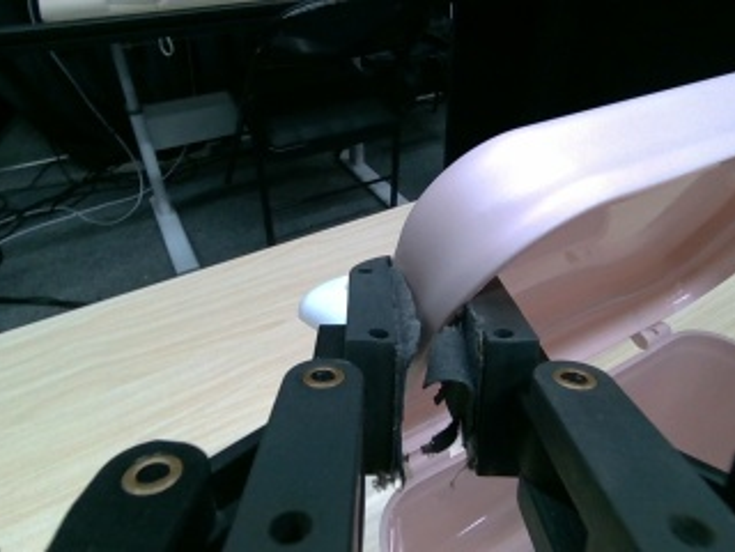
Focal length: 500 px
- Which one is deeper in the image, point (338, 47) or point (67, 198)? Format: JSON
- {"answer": "point (67, 198)"}
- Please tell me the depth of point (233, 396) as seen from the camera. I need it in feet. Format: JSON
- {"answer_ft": 1.3}
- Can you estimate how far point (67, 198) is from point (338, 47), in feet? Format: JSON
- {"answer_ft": 4.0}
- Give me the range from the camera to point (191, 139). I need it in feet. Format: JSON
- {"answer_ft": 5.3}
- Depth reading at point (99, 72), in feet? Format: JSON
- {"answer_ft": 5.1}
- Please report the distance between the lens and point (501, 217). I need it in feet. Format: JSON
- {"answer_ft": 0.3}
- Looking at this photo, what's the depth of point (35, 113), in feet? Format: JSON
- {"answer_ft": 5.5}
